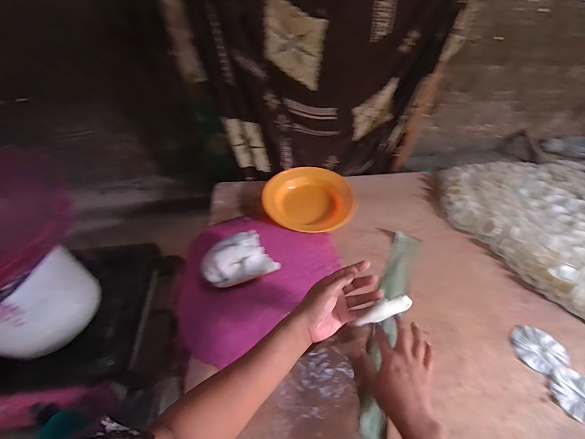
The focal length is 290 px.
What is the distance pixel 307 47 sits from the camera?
56.0 cm

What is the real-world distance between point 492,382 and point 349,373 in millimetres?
242

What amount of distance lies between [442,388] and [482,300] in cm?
20.4

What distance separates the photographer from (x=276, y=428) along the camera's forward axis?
0.44 metres

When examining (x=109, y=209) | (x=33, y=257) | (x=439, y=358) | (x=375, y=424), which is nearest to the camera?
(x=33, y=257)

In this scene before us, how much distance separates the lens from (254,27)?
551mm

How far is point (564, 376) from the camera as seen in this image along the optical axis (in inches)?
19.10

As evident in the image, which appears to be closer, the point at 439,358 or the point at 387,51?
the point at 439,358

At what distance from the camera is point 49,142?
0.77m

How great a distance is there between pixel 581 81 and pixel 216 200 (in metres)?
1.08

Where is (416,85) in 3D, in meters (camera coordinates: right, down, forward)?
(0.276, -0.297, 0.638)

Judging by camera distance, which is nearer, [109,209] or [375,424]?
[375,424]

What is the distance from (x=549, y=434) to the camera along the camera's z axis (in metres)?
0.44

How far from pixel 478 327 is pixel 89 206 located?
104.7cm

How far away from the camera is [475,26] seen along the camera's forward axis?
0.69 meters

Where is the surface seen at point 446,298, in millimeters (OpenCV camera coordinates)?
(312, 159, 580)

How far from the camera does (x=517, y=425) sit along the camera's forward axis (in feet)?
1.47

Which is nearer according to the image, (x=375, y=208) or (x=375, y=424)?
(x=375, y=424)

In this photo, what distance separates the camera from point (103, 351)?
61.1cm

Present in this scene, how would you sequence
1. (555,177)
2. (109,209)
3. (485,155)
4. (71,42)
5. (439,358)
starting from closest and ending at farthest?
(439,358), (71,42), (555,177), (109,209), (485,155)

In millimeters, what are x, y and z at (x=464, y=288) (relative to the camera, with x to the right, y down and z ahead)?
(356, 143, 593)

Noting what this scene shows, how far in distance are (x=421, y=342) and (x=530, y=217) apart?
427 millimetres

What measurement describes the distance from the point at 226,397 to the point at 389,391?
23.5 centimetres
